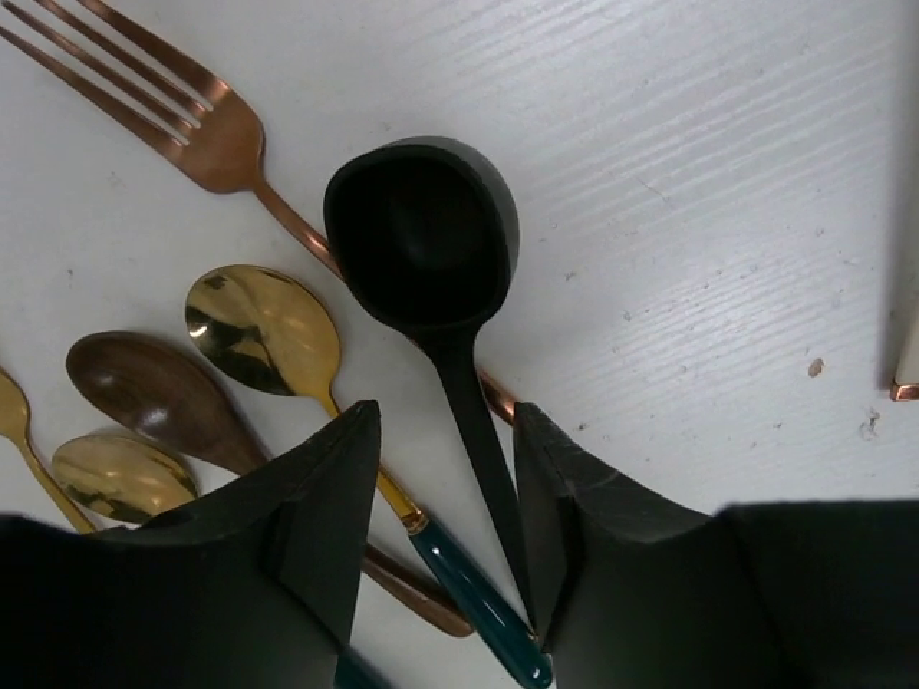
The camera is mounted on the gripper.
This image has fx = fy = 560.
In image terms, which way, right or left, should the gripper shift to go from the black spoon at pixel 422,230 over to the brown spoon at pixel 141,381? Answer: left
To grab the brown spoon at pixel 141,381 from the side while staying clear of the black spoon at pixel 422,230, approach from its right or left side, camera's view? Answer: left
If a horizontal line sweeps up the photo from its bottom edge, which would it touch first, the brown spoon at pixel 141,381 or the black spoon at pixel 422,230? Answer: the brown spoon
